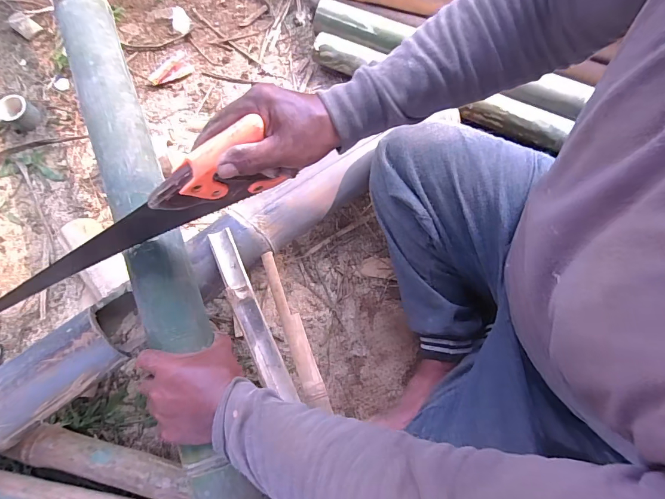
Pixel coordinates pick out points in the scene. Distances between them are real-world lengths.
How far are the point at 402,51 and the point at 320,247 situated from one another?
1.318 feet

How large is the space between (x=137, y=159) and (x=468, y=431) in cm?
52.3

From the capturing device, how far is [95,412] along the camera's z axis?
0.595m

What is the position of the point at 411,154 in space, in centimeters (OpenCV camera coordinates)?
(11.1, -13.4, 52.5)

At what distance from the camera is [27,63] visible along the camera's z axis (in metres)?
0.796

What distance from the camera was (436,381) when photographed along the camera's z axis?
1.856 ft

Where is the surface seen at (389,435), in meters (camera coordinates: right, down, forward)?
(0.043, 0.141, 0.281)

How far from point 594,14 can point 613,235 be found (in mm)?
176

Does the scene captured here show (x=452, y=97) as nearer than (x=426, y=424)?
Yes

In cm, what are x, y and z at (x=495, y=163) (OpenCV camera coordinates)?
(22.0, -11.6, 50.5)

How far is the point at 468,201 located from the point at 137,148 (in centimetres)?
45.0

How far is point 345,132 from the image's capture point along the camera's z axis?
1.099ft

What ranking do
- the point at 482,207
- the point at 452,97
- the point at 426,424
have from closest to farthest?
the point at 452,97, the point at 426,424, the point at 482,207

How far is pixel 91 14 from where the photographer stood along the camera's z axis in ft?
1.718

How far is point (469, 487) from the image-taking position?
196mm

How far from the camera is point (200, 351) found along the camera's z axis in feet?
1.405

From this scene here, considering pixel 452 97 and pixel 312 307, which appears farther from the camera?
pixel 312 307

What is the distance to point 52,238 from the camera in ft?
2.290

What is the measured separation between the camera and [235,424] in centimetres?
34.1

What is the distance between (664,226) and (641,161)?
0.043 metres

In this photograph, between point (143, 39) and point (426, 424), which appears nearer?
point (426, 424)

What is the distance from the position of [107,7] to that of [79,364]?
52.3 centimetres

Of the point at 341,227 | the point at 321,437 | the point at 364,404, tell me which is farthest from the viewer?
the point at 341,227
